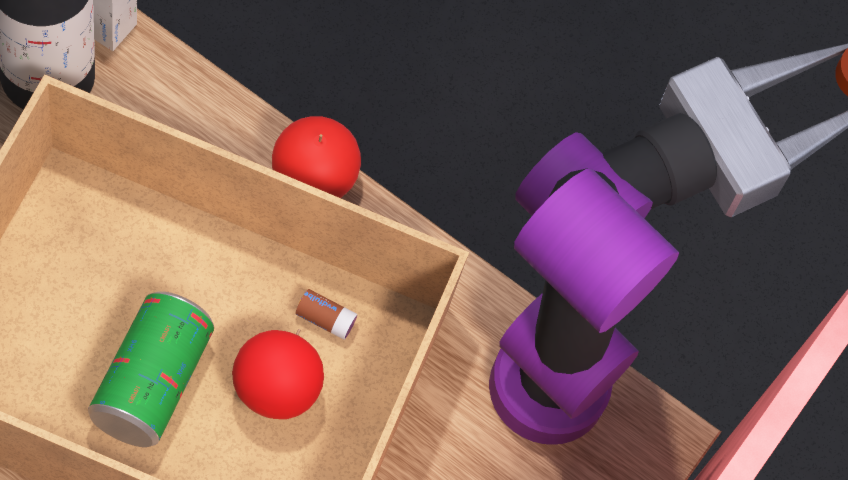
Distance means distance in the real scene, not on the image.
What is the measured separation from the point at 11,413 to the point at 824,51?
79.1 cm

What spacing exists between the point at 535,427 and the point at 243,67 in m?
1.317

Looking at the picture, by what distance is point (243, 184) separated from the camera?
1699 mm

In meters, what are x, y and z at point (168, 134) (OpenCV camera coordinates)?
(-0.221, -0.091, 1.673)

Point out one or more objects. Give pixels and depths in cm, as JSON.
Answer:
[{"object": "can", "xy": [151, 369], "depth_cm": 163.0}]

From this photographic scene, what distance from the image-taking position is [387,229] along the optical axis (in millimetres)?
1668

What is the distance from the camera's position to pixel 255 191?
5.583 ft

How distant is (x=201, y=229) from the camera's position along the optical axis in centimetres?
176.6

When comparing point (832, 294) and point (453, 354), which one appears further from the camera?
point (832, 294)

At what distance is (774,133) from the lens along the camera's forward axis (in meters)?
2.964

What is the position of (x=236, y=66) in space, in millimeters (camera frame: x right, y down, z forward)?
(-280, -259, 2885)

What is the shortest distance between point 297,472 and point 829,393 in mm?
1306

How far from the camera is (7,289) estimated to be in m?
1.714

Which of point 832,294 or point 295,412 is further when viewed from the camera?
point 832,294

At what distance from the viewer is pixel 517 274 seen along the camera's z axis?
279.8 centimetres

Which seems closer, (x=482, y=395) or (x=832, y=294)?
(x=482, y=395)

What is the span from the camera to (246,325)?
173.1 centimetres

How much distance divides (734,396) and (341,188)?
116.4 cm
